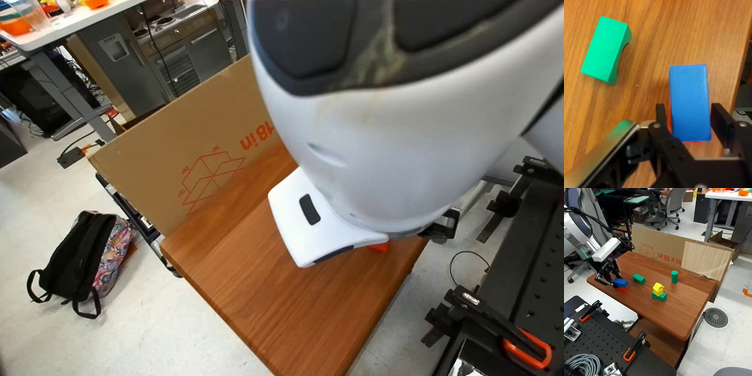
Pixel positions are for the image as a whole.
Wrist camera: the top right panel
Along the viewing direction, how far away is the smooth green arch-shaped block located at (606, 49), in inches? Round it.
Roughly 7 inches.
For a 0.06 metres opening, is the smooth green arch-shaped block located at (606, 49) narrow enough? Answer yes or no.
Yes.
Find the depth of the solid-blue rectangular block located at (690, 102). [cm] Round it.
Roughly 15 centimetres.
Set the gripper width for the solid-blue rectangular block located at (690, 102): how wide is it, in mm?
Roughly 31 millimetres.
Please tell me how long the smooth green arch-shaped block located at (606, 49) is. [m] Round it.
Roughly 0.06 metres.
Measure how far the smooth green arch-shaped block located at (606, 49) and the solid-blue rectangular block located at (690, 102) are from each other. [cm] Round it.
Roughly 10 centimetres.
